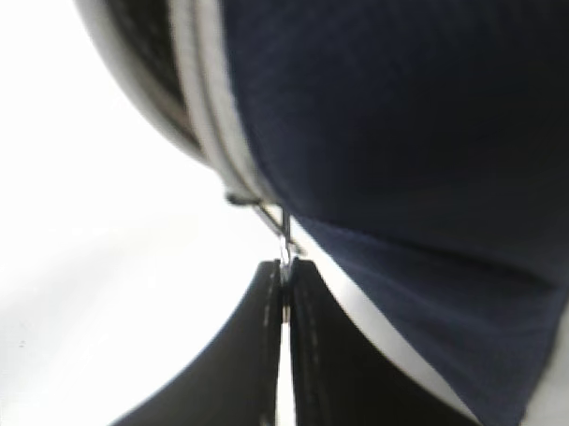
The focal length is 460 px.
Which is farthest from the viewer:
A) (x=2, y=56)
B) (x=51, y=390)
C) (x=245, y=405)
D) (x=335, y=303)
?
(x=2, y=56)

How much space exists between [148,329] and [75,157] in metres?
0.102

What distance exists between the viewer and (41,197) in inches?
9.35

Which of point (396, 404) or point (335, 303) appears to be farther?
point (335, 303)

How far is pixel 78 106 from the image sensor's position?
0.842 ft

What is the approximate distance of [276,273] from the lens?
10.8cm

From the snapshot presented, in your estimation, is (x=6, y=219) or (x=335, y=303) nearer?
(x=335, y=303)

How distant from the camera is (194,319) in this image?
20.3cm

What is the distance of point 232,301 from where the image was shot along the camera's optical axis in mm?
203

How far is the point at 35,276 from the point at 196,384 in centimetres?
18.4

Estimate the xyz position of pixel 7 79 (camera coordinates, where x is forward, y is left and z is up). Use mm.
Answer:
(274, 164, 79)

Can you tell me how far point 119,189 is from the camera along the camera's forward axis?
0.232m

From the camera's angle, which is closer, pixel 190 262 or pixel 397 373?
pixel 397 373

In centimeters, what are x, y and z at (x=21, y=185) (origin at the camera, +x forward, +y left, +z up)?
(24.2, 13.7, 1.5)

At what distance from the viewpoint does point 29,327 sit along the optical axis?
0.212m

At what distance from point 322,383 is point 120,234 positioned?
0.578 feet

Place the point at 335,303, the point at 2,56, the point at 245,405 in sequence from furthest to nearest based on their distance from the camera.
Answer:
the point at 2,56
the point at 335,303
the point at 245,405

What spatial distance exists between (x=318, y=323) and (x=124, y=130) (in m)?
0.194

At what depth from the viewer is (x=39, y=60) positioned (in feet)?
0.906

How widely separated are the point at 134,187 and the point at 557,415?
20.1 cm

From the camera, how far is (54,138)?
9.88 inches

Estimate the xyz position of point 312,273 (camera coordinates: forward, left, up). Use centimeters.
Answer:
(10.8, -0.7, -1.4)
